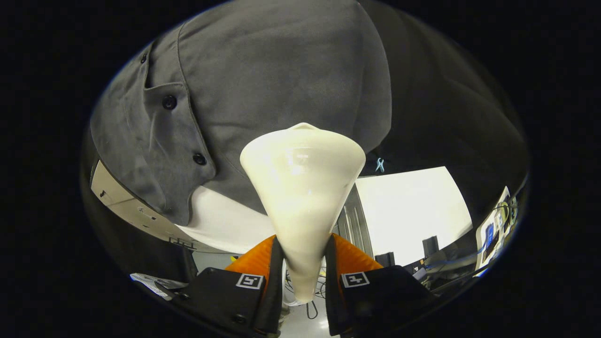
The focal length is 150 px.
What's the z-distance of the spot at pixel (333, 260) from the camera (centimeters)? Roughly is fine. 9 cm, roughly.
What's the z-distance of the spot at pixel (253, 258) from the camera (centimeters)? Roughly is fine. 9 cm, roughly.
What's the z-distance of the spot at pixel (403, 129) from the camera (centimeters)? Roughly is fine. 85 cm, roughly.
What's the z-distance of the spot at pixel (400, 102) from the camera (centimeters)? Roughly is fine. 72 cm, roughly.
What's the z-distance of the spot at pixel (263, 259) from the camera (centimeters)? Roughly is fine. 9 cm, roughly.
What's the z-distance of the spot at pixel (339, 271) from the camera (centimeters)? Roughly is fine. 7 cm, roughly.
